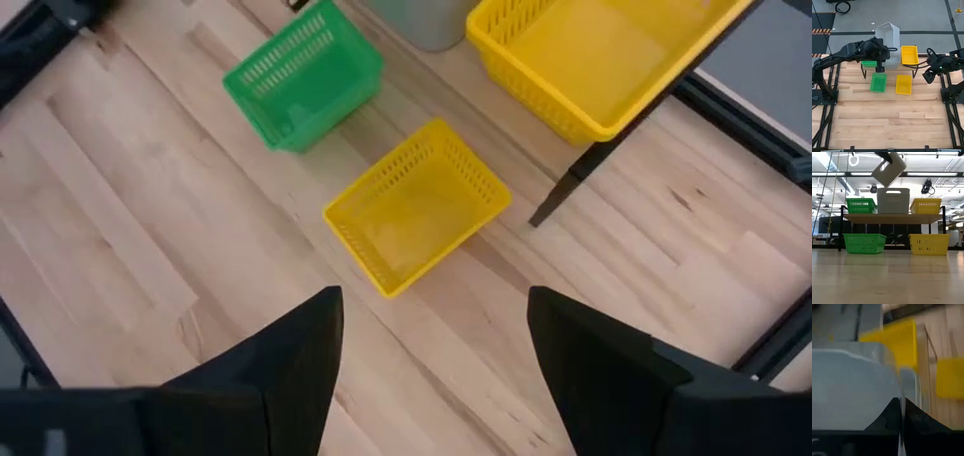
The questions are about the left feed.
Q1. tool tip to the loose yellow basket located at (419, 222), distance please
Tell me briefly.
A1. Measured from the fingertips, the loose yellow basket located at (419, 222) is 342mm away.

